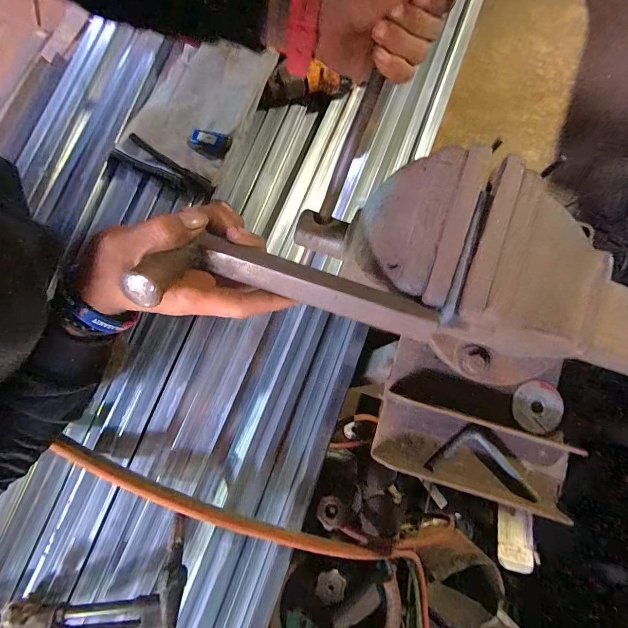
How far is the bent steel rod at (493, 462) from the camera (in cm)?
42.5
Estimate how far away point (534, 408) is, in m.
0.438
